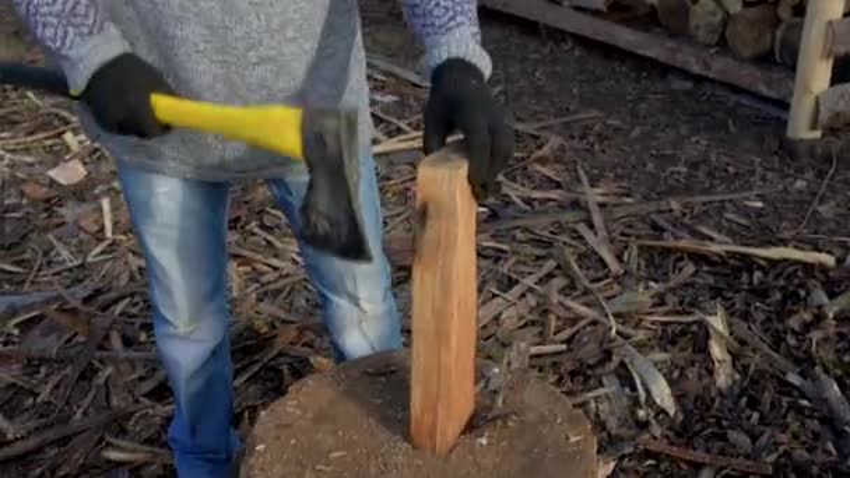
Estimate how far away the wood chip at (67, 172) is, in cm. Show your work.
Edge pixels: (53, 180), (82, 162)
Real span ≈ 13.3 cm
Span in pixels = √((82 - 53)² + (180 - 162)²) = 34 px
Focal length ≈ 1250 px
Depth = focal length × real span / span in pixels = 1250 × 13.3 / 34 = 489.0 cm
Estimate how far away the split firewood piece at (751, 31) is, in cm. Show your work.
Edge pixels: (751, 6), (751, 59)
Real span ≈ 23.3 cm
Span in pixels = 59 - 6 = 53 px
Depth = focal length × real span / span in pixels = 1250 × 23.3 / 53 = 549.5 cm
